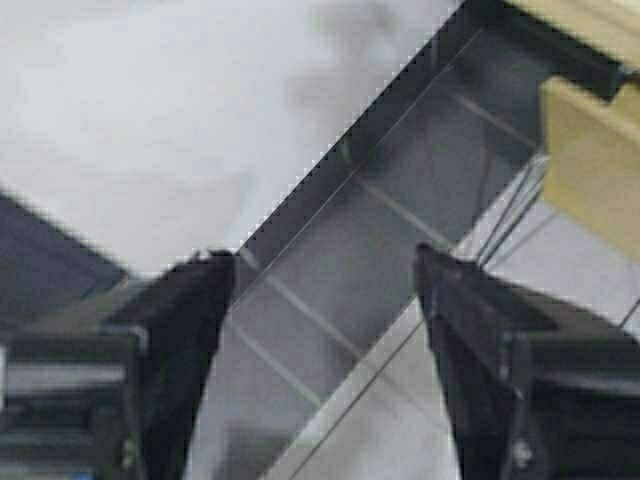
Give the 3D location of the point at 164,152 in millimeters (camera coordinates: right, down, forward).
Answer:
(-220, -83, 771)

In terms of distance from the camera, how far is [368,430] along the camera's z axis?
1160mm

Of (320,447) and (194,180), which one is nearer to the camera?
(194,180)

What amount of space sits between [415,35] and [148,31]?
57.2 cm

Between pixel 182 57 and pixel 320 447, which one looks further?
pixel 320 447

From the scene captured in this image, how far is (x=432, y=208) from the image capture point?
1274mm

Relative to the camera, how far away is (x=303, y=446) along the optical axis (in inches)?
45.80

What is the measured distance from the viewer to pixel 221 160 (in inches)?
34.63

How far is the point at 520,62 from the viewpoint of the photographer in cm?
135.9

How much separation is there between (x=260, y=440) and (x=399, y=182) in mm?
557

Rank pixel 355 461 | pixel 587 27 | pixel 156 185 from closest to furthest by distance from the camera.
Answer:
pixel 587 27 < pixel 156 185 < pixel 355 461

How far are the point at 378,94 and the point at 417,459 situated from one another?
2.126 feet

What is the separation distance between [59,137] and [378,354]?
0.737 meters

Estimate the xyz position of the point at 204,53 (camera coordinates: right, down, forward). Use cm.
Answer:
(-15.9, -18.5, 71.1)

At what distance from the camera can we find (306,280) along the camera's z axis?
125.3cm

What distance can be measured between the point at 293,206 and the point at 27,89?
25.04 inches

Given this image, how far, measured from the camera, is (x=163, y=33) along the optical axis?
64.5 centimetres

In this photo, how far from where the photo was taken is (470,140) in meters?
1.313

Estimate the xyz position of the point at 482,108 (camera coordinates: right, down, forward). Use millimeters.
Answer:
(274, -234, 1336)

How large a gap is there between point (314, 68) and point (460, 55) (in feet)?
1.735

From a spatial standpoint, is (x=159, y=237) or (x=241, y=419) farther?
(x=241, y=419)

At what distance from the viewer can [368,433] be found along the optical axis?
3.802ft

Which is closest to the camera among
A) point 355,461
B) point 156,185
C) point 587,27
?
point 587,27
